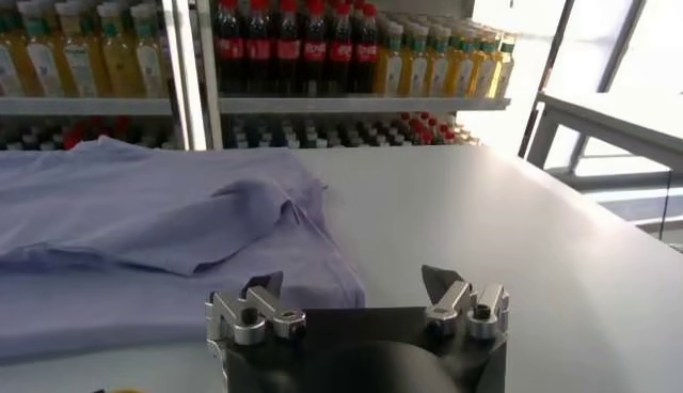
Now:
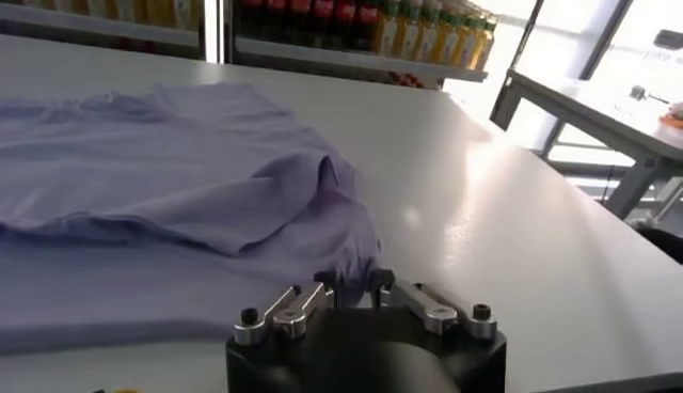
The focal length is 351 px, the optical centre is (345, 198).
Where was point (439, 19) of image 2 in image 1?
[448, 47]
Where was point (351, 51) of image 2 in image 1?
[352, 96]
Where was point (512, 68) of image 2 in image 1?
[543, 92]
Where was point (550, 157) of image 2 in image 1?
[577, 173]
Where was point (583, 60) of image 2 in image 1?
[603, 68]
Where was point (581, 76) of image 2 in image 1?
[600, 84]
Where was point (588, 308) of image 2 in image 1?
out of view
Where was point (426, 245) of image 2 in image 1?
out of view
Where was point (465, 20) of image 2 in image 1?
[479, 44]
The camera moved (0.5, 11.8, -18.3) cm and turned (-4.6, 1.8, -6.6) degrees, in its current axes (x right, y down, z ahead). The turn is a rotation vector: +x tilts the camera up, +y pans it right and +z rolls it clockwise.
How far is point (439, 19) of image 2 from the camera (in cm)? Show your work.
Match in image 1: (448, 47)
Lens distortion: small
With the camera's turn undone = (448, 47) rotated by (4.6, -1.8, 6.6) degrees = (458, 27)
Disparity in x = 458 − 439 = 19 px
Pixels from centre = 458 − 345 = 113 px
Depth = (focal length × move right − pixels from centre × move ahead) / disparity = (351 × 0.5 − 113 × (-18.3)) / 19 = (175.5 − (-2067.9)) / 19 = 2243.4 / 19 = 118.1 cm
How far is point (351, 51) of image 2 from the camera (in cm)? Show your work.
Match in image 1: (352, 96)
Lens distortion: small
With the camera's turn undone = (352, 96) rotated by (4.6, -1.8, 6.6) degrees = (355, 66)
Disparity in y = 66 − 51 = 15 px
Pixels from centre = 66 − 198 = -132 px
Depth = (focal length × move down − pixels from centre × move ahead) / disparity = (351 × 11.8 − (-132) × (-18.3)) / 15 = (4141.8 − 2415.6) / 15 = 1726.2 / 15 = 115.1 cm
